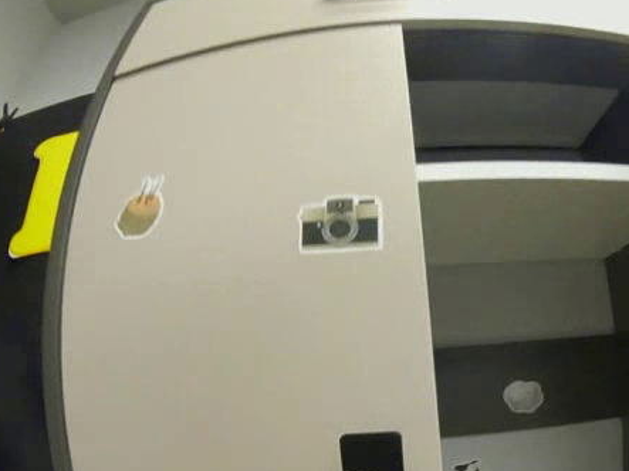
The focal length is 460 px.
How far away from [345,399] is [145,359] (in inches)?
5.10

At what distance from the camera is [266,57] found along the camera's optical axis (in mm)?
343

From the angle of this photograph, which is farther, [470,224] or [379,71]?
[470,224]

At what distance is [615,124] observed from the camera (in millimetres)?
422

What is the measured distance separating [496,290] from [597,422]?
232 mm

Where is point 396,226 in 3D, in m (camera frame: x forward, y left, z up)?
(0.263, -0.047, 0.007)

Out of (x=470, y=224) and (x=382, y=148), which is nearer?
(x=382, y=148)

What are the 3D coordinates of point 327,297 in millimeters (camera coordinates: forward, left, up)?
(254, -7, -39)

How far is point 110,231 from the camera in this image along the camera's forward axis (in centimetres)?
30.4

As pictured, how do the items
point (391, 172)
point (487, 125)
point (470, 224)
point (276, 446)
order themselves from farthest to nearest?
point (487, 125) → point (470, 224) → point (391, 172) → point (276, 446)

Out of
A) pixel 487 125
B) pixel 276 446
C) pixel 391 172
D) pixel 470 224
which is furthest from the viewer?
pixel 487 125

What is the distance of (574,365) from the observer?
1.520 feet

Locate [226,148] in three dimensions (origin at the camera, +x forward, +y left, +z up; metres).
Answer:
(0.310, 0.062, 0.071)

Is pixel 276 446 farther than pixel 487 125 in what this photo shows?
No

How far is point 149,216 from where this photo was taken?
30.1cm

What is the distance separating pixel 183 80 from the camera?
351 millimetres

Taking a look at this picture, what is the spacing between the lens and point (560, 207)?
349 mm

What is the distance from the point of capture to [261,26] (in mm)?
361

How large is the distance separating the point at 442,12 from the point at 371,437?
0.365m

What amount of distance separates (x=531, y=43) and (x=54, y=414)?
19.63 inches

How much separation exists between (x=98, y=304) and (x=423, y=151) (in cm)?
46.2

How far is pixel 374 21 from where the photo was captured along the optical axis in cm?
34.1

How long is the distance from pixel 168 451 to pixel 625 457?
520 mm
